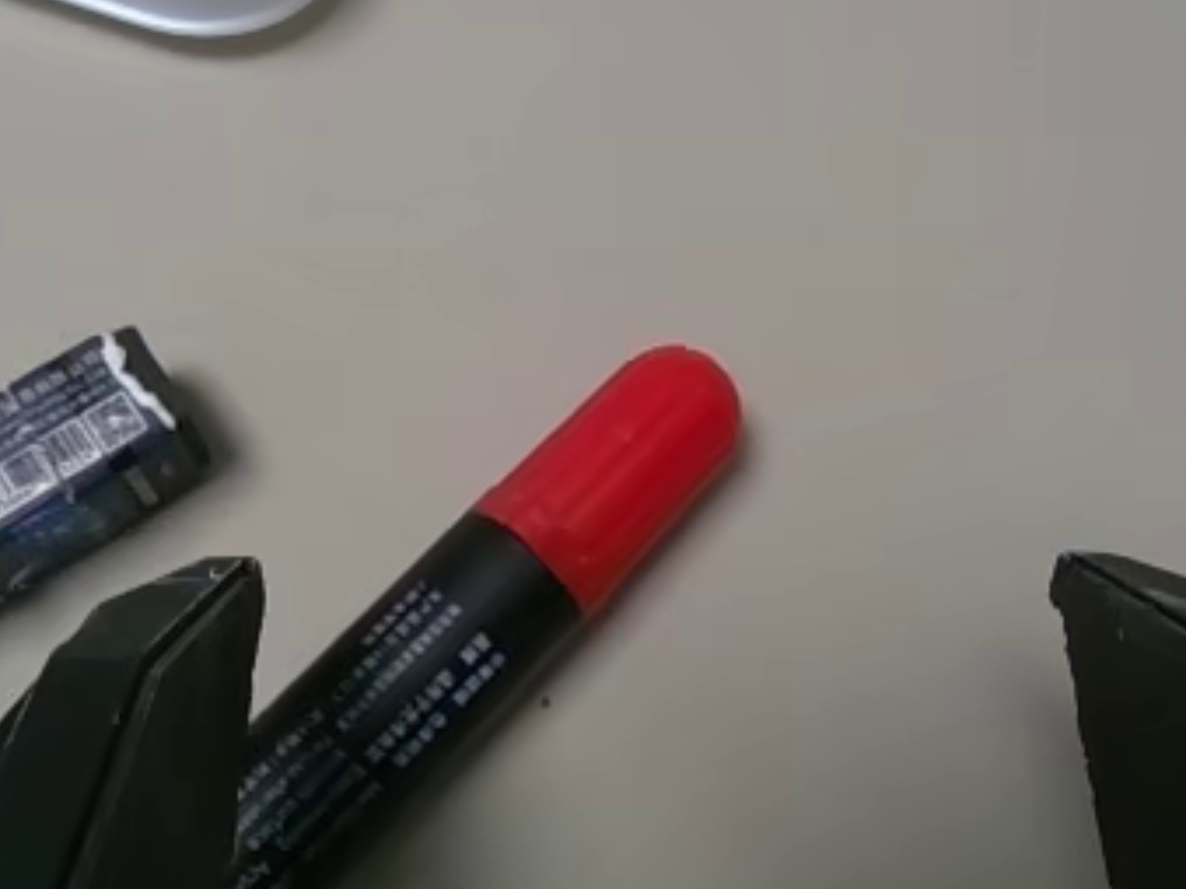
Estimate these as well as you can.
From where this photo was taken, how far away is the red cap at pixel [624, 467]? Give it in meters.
0.152

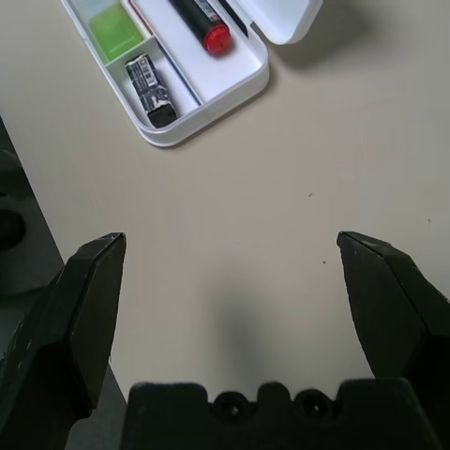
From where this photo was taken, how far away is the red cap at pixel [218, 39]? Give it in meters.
0.218

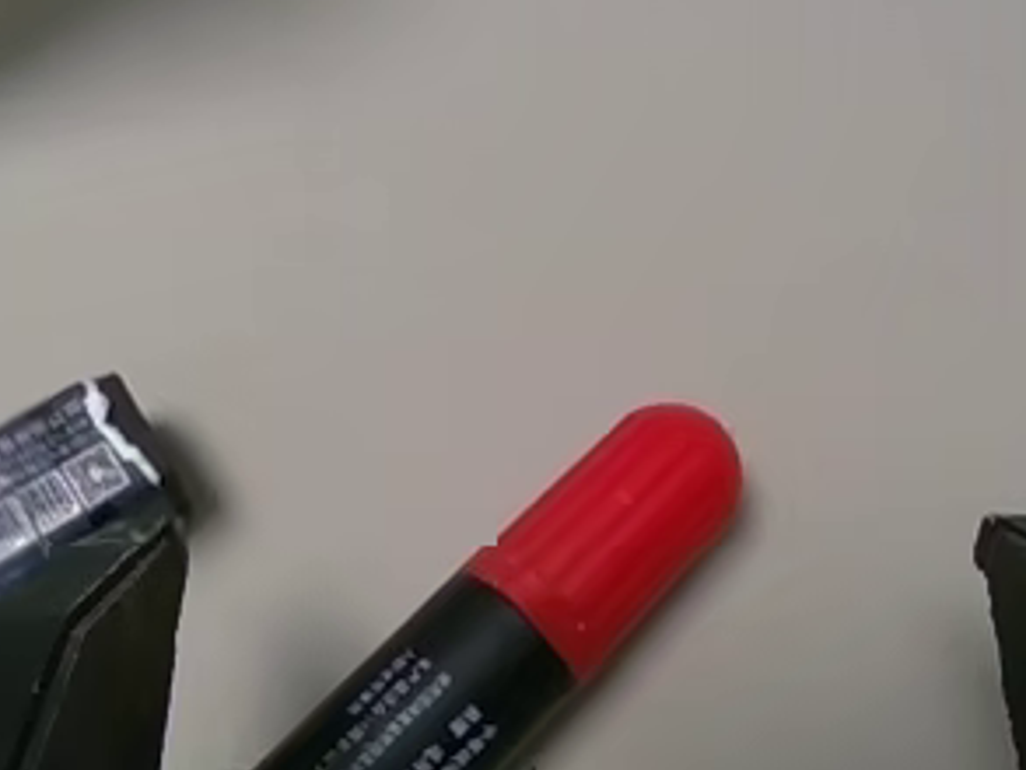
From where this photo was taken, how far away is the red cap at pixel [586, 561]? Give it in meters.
0.145

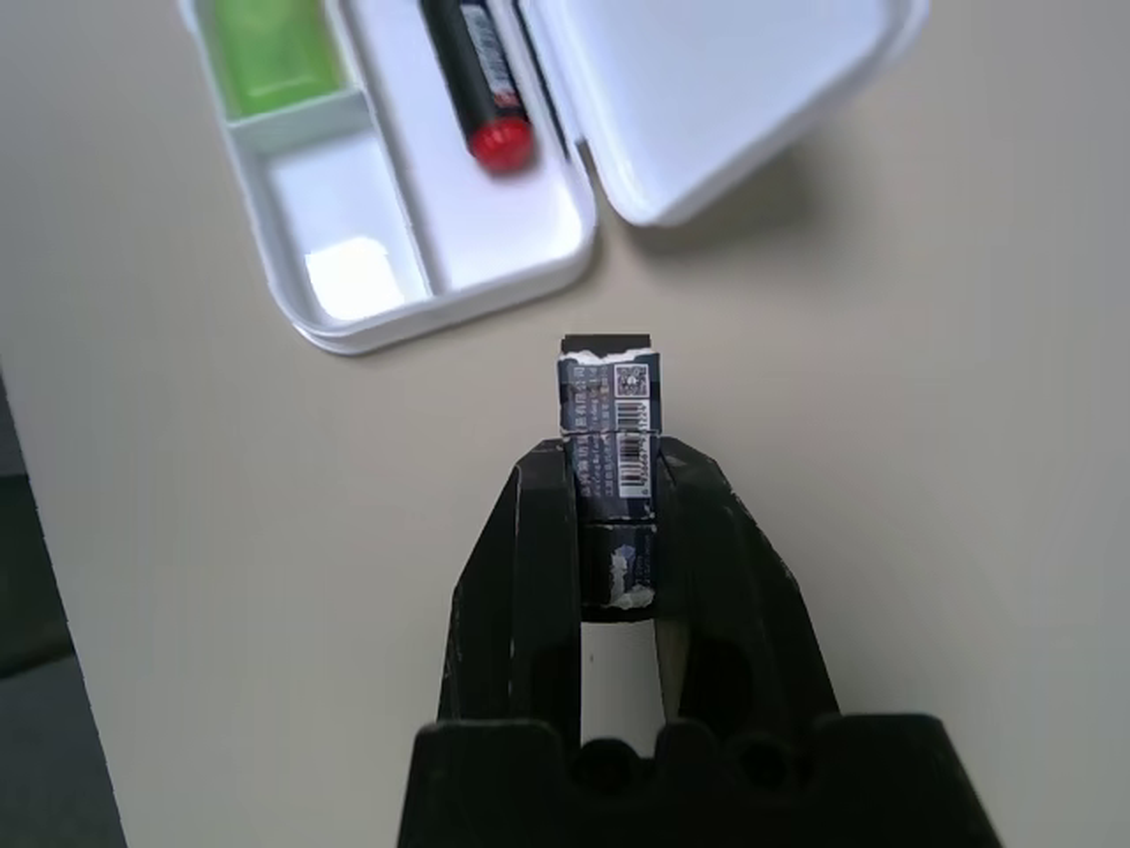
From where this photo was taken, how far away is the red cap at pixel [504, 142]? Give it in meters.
0.184

